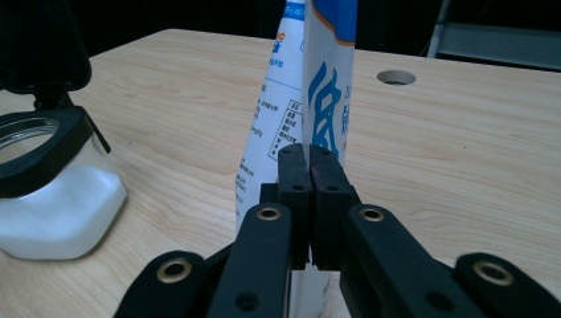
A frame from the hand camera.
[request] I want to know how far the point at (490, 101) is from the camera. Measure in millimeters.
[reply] 318 mm
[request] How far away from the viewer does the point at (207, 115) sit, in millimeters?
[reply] 343 mm
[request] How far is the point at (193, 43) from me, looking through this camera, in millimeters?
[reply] 575 mm
